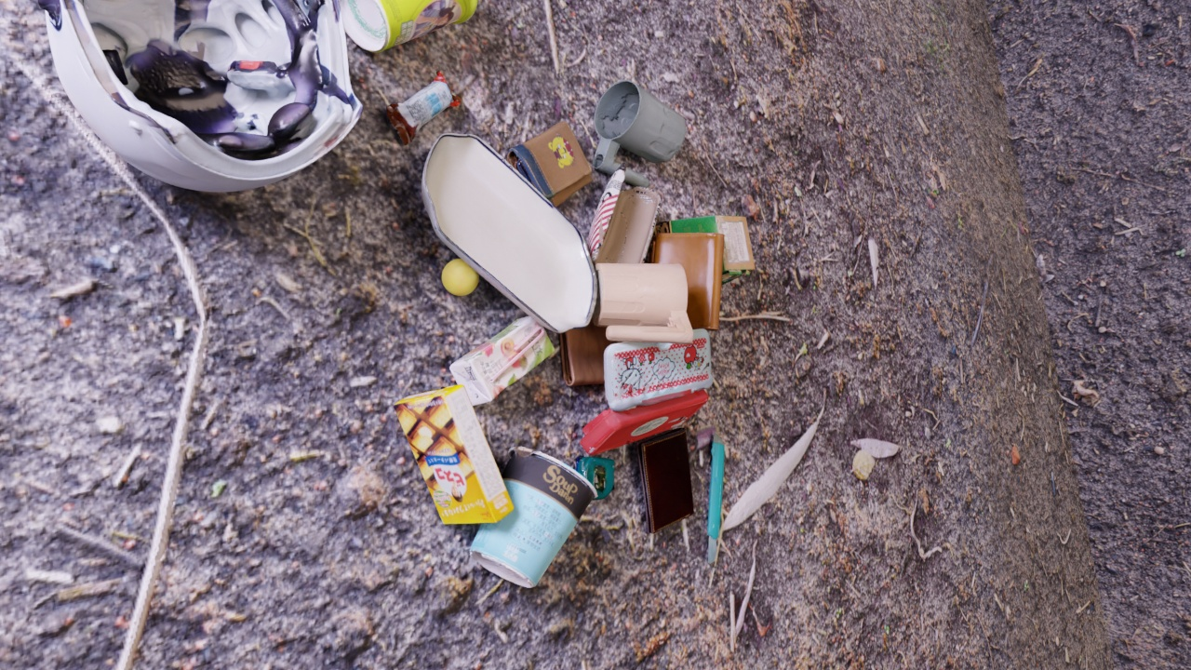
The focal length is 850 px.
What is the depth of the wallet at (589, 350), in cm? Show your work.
Opposite edges: (593, 321), (593, 385)
Actual size across the line of sight: about 8.2 cm
Apparent size = 385 - 321 = 64 px
Distance from the camera = focal length * actual size / apparent size = 850 * 8.2 / 64 = 108.9 cm
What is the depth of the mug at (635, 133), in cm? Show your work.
Opposite edges: (598, 102), (675, 155)
Actual size across the line of sight: about 12.8 cm
Apparent size = sqrt((675 - 598)^2 + (155 - 102)^2) = 93 px
Distance from the camera = focal length * actual size / apparent size = 850 * 12.8 / 93 = 117.0 cm
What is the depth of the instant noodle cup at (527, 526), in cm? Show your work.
Opposite edges: (560, 460), (495, 574)
Actual size across the line of sight: about 14.0 cm
Apparent size = sqrt((560 - 495)^2 + (574 - 460)^2) = 131 px
Distance from the camera = focal length * actual size / apparent size = 850 * 14.0 / 131 = 90.8 cm
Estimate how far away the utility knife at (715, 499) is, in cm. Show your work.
Opposite edges: (718, 437), (712, 563)
Actual size across the line of sight: about 18.0 cm
Apparent size = sqrt((718 - 712)^2 + (563 - 437)^2) = 126 px
Distance from the camera = focal length * actual size / apparent size = 850 * 18.0 / 126 = 121.4 cm
